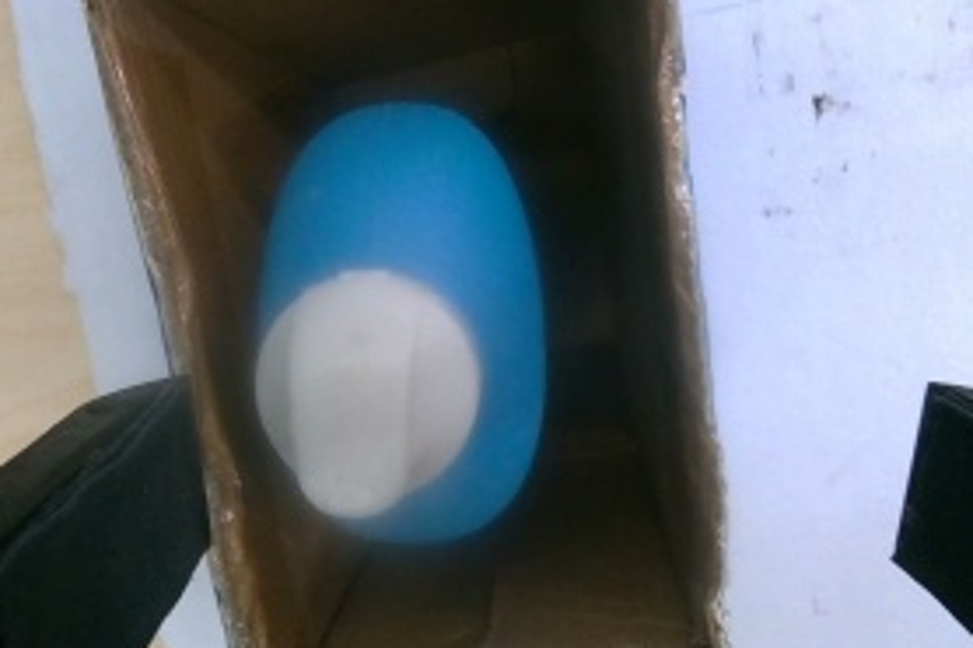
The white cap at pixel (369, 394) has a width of 3.1 centimetres.
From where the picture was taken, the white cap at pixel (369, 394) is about 10.0 centimetres away.
